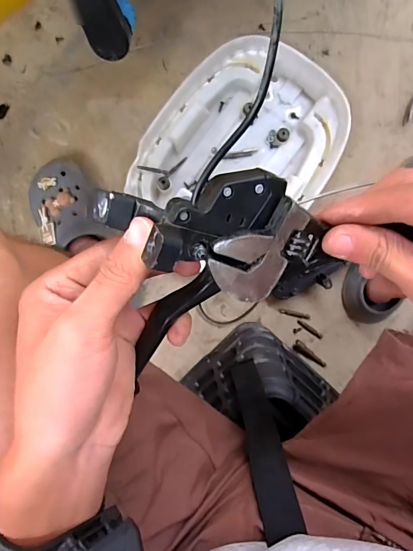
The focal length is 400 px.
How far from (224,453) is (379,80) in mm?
613

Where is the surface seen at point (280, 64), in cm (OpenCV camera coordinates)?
(11.8, -33.7, 63.8)

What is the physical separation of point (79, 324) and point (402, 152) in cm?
65.0

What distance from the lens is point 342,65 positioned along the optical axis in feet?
2.15

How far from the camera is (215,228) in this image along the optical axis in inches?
7.69

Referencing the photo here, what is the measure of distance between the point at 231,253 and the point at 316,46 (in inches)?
24.10

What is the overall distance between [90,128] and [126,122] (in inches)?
2.40

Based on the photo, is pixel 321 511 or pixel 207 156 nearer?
pixel 321 511

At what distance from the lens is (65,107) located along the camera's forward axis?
0.66 metres

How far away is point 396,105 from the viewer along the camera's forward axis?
2.139ft

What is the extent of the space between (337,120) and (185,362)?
45.7 cm

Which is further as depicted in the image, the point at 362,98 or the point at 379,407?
the point at 362,98

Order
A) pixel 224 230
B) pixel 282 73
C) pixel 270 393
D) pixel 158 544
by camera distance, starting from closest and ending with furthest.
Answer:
1. pixel 224 230
2. pixel 158 544
3. pixel 270 393
4. pixel 282 73

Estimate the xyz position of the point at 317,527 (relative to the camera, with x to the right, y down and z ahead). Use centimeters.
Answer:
(8.4, 19.1, 30.4)

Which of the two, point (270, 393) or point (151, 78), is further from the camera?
point (151, 78)

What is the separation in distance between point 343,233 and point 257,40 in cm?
54.2

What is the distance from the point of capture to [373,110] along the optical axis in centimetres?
65.6

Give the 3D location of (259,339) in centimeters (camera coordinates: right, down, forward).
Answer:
(7.3, 8.9, 55.4)

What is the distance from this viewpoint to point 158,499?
0.31 meters

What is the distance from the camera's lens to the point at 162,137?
2.090ft

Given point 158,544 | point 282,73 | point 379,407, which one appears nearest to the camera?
point 158,544

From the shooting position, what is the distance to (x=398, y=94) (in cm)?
65.2

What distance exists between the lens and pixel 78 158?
66.0 cm
